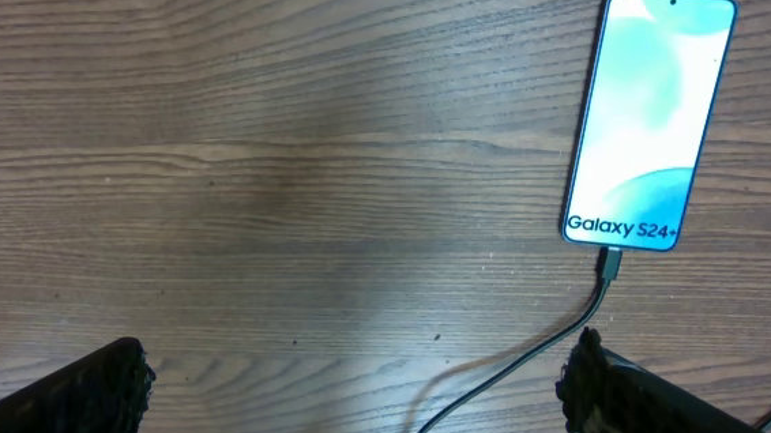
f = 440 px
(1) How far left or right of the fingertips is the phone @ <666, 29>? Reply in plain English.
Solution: The left/right gap between the gripper fingers and the phone @ <666, 29> measures 182 mm right.
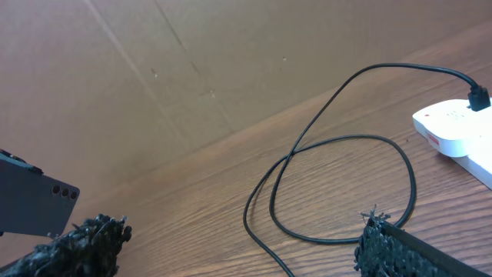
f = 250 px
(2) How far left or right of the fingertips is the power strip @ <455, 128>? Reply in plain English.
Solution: The left/right gap between the gripper fingers and the power strip @ <455, 128> measures 213 mm right.
